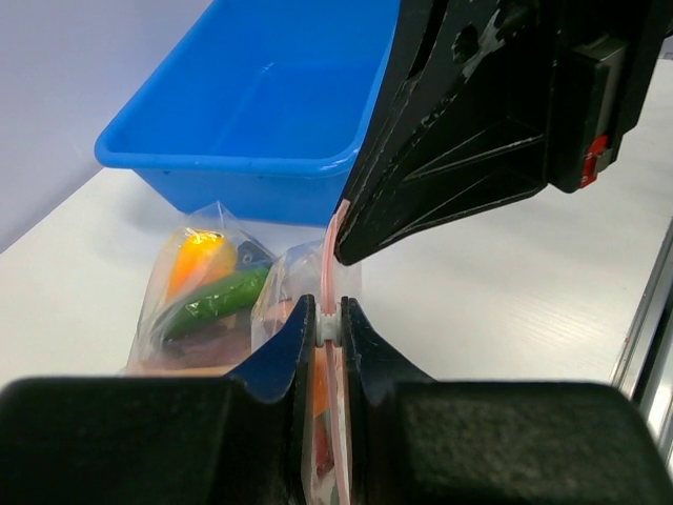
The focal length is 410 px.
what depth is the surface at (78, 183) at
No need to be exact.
0.62 m.
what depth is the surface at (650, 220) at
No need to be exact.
0.39 m.
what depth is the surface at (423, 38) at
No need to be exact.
0.12 m.
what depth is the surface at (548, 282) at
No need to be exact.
0.38 m.
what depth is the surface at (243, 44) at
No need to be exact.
0.65 m.
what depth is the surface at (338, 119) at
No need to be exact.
0.58 m.
